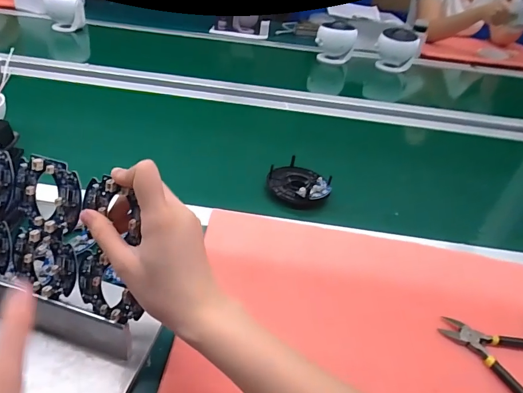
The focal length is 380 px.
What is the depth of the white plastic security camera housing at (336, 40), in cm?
124.8
